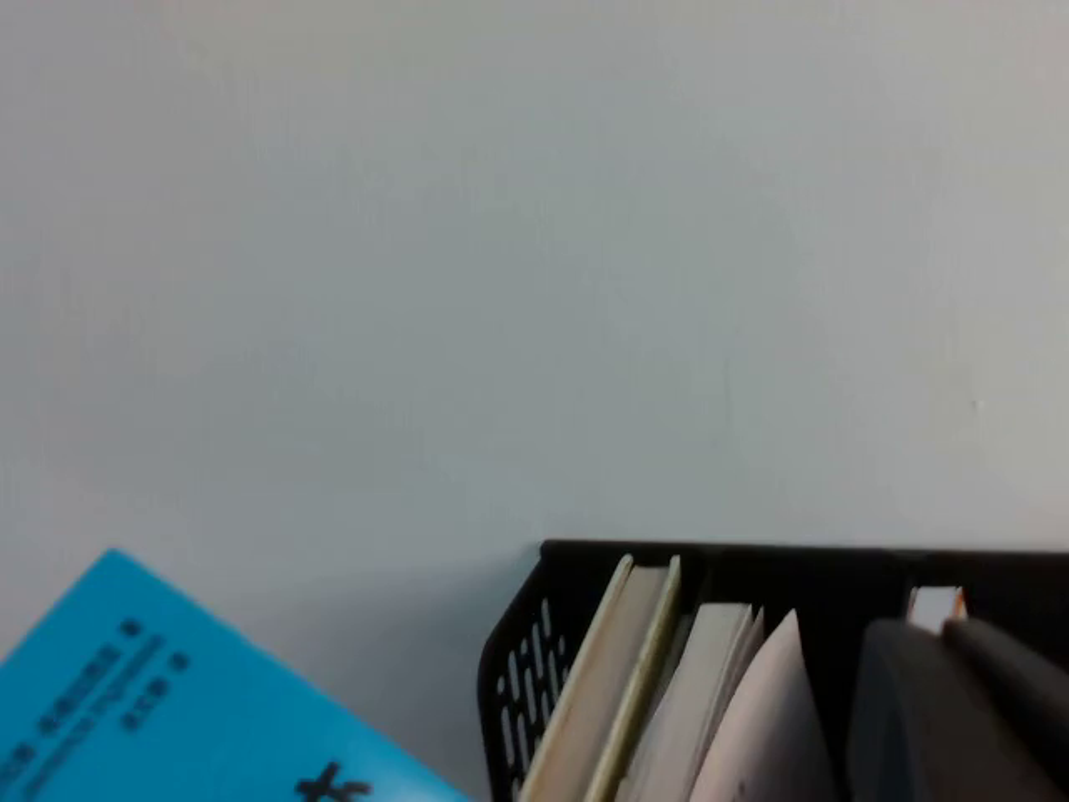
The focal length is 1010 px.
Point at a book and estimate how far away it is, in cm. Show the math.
Pixel: (592, 730)
Edges: (573, 668), (646, 698)
Apparent size = √((646 - 573)² + (698 - 668)²) = 79 px
Real size ≈ 3.1 cm
Distance = focal length · real size / apparent size = 1010 · 3.1 / 79 = 39.6 cm
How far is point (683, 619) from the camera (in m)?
0.440
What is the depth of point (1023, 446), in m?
0.393
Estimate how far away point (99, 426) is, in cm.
55.7
